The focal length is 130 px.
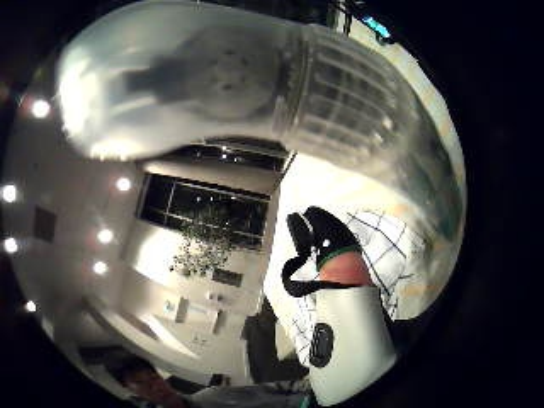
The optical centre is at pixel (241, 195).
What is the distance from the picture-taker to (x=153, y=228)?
2.82 m

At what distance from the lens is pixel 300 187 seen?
2.174 ft

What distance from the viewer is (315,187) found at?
0.49 meters

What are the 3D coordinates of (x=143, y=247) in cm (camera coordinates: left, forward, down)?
(242.0, 265.0, 129.9)

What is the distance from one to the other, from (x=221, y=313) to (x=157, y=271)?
1.75 meters

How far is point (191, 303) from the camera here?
7.381 ft

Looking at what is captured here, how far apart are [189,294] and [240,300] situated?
3.658ft

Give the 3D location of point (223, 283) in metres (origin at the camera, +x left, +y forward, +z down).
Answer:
(0.370, 2.415, 1.840)

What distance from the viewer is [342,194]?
30.7 cm

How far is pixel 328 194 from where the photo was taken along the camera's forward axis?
381 mm

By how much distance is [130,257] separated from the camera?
2542 millimetres

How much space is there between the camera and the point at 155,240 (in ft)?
8.91

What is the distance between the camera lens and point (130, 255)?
8.387 feet

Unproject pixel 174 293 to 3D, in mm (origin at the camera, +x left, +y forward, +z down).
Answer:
(1516, 2321, 2228)

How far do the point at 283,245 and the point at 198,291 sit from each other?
2.68 m
